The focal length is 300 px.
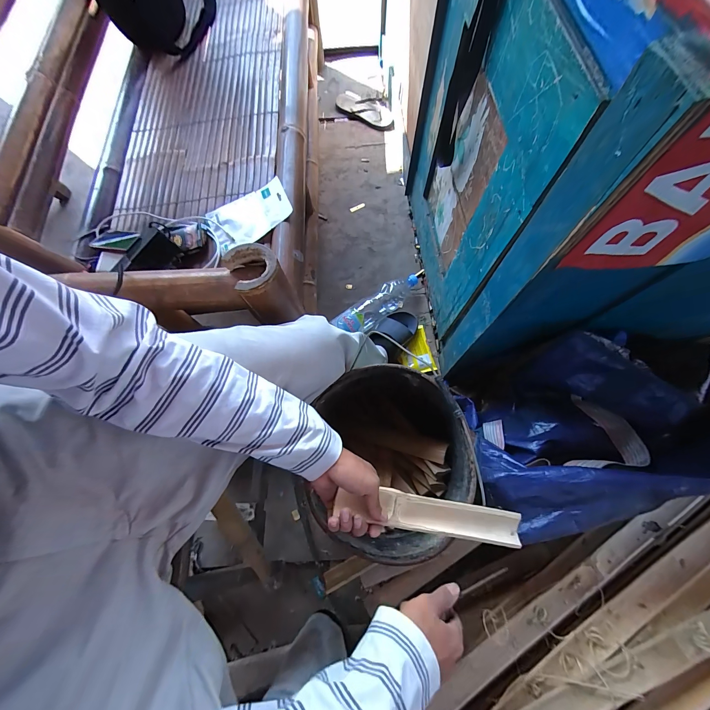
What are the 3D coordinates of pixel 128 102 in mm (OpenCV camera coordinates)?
(-669, -746, 893)

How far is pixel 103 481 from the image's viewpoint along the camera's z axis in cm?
33.6

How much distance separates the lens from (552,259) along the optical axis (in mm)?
365

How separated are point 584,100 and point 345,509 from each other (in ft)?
1.68

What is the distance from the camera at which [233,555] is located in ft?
2.50

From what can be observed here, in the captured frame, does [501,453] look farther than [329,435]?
Yes

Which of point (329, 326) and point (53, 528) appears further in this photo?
point (329, 326)

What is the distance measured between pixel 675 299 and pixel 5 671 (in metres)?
0.93

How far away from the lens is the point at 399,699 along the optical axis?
280mm

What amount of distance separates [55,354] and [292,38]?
3.741 feet

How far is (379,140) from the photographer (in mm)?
1199

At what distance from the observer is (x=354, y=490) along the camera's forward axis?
1.240 feet

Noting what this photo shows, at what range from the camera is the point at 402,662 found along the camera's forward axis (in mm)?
295

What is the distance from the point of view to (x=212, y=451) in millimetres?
380

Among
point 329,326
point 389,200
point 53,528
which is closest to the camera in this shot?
point 53,528

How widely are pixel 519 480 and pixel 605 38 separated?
542mm

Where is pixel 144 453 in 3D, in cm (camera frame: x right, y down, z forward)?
(-24.8, 11.5, 35.4)

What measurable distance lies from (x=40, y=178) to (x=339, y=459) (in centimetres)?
100.3

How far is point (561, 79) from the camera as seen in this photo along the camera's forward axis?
32.7 centimetres

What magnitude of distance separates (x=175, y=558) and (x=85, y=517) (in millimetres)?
118

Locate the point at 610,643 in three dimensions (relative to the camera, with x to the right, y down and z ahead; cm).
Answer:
(41.8, 47.2, 49.3)

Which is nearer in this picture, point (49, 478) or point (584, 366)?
point (49, 478)

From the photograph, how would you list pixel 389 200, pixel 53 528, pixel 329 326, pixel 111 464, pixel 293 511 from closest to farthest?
pixel 53 528 < pixel 111 464 < pixel 329 326 < pixel 293 511 < pixel 389 200
